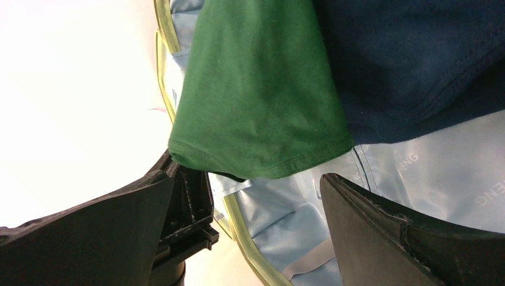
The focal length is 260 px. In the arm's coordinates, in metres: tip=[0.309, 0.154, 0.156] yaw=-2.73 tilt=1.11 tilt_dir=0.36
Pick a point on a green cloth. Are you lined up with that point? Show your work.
Green cloth: at (260, 126)
Going straight down, the gripper lands at: (311, 147)
Gap right in the image ≈ -0.029 m
Gap up in the image ≈ 0.001 m
Image right, in the arm's axes = (cos(yaw), sin(yaw)) = (cos(-2.73), sin(-2.73)) = (-0.916, -0.400)
Image up, in the arm's axes = (-sin(yaw), cos(yaw)) = (0.400, -0.916)
Move = gap right · image right + gap up · image up = -0.029 · (-0.916, -0.400) + 0.001 · (0.400, -0.916) = (0.027, 0.011) m
Target = tip + move = (0.309, 0.154) + (0.027, 0.011) = (0.336, 0.165) m
Length of the move = √(0.027² + 0.011²) = 0.029 m
Lined up (within 0.02 m)? 0.029 ≥ 0.02, so no
